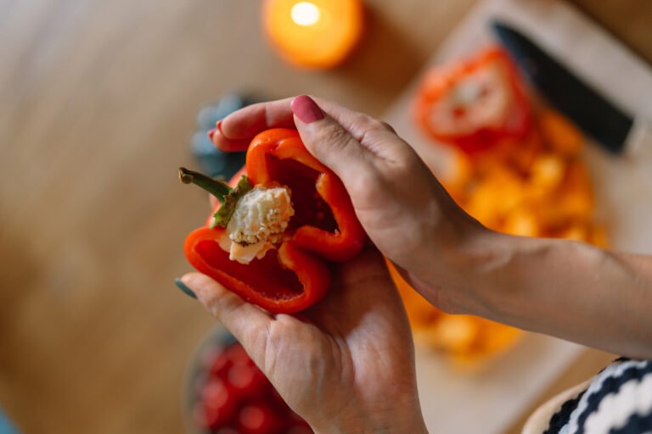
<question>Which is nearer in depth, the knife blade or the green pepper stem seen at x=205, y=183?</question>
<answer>the green pepper stem</answer>
